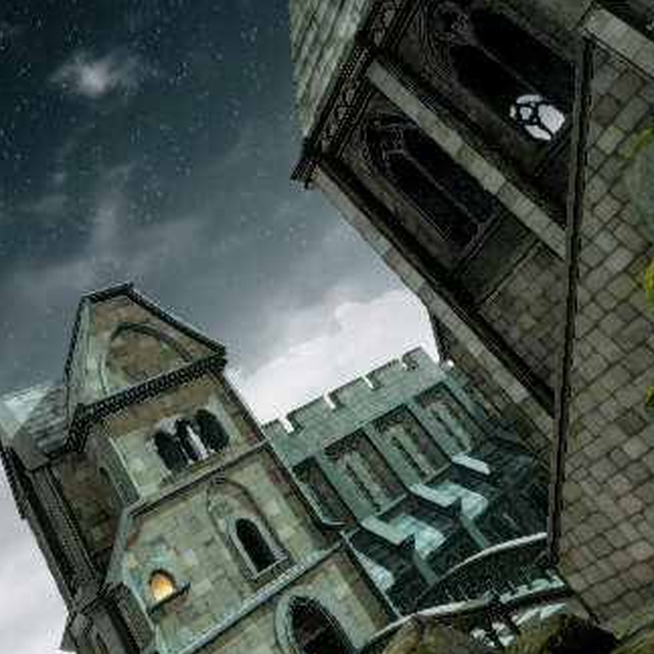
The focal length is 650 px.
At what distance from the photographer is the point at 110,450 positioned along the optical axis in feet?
75.3

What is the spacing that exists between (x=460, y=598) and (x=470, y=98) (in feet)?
45.9

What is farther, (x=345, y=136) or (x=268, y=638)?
(x=268, y=638)

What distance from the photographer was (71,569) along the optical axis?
83.0 feet

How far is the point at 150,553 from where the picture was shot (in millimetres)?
21617

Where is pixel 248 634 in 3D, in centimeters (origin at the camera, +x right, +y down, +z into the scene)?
(-261, 949, 2131)

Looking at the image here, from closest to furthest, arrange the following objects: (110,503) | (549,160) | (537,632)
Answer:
(537,632) → (549,160) → (110,503)

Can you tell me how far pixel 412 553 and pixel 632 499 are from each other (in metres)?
16.0

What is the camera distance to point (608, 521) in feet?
41.4

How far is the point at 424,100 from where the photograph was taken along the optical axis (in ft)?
48.4

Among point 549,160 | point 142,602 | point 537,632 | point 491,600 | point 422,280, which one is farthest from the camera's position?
point 142,602

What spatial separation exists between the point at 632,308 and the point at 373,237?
723 cm

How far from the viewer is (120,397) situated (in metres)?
24.0

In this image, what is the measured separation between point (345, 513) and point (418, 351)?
35.7 feet

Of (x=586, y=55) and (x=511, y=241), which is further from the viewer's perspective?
(x=511, y=241)

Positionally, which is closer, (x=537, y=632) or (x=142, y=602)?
(x=537, y=632)

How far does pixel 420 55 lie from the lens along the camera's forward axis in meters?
15.1

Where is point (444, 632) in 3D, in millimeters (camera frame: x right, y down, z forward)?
(1368, 3673, 8607)

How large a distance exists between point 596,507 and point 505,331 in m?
4.36

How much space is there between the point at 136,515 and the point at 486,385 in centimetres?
1268

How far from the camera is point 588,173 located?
423 inches

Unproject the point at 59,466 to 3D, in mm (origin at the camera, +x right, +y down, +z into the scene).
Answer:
(-10240, 5213, 24355)

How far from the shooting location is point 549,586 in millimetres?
17467
